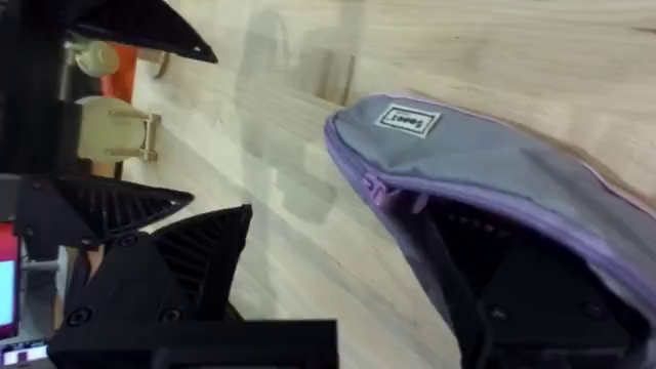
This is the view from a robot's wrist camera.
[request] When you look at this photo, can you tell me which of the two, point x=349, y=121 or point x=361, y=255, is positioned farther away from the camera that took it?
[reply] point x=361, y=255
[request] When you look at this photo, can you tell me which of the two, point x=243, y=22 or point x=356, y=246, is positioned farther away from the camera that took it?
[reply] point x=243, y=22
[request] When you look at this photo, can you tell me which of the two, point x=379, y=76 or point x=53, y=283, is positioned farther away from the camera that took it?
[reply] point x=53, y=283
